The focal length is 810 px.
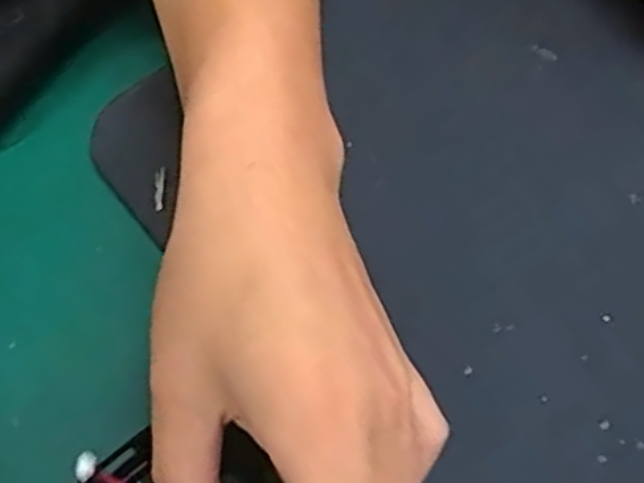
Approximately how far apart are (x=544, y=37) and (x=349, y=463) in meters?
0.230

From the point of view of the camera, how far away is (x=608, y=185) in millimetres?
328

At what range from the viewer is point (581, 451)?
28.3 cm

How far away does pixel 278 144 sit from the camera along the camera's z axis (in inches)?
9.40

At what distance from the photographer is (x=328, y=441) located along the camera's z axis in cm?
20.8

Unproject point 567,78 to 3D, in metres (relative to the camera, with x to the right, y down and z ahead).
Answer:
(0.104, -0.069, 0.351)

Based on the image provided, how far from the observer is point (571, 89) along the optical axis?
349 millimetres

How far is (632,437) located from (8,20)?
0.279 meters

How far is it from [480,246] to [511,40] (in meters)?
0.101

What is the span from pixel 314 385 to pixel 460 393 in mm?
96

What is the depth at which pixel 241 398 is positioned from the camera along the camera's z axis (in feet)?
0.720

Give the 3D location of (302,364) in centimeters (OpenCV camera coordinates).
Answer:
(-0.6, 3.3, 21.3)

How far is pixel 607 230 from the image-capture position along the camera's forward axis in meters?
0.320

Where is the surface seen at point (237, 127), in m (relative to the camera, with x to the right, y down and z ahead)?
(-0.025, -0.033, 0.235)

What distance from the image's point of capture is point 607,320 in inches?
11.89

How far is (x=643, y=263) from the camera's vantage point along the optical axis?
0.312 meters
